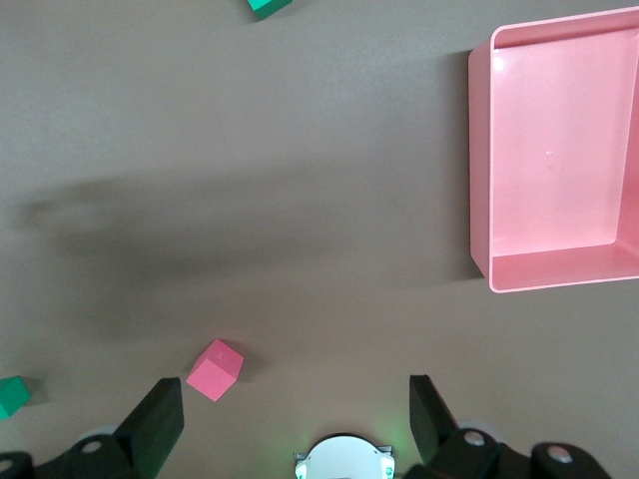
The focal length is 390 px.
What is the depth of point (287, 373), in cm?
68.2
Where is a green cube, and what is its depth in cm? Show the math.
Pixel: (16, 399)
Edges: (14, 376), (14, 412)
Size in the image = 412 - 376 = 36 px
Real size ≈ 6.1 cm
Depth = focal length · real size / size in the image = 390 · 6.1 / 36 = 66.1 cm
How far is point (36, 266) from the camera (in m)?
0.625
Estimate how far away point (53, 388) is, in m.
0.704
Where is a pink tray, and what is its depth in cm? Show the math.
Pixel: (553, 90)
Edges: (554, 20), (554, 285)
Size in the image = 285 - 20 = 265 px
Real size ≈ 32.6 cm
Depth = focal length · real size / size in the image = 390 · 32.6 / 265 = 48.0 cm
